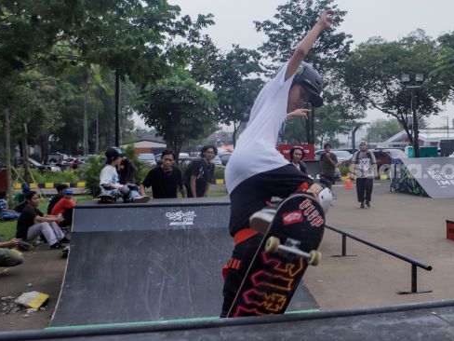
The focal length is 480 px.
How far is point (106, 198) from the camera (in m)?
7.695
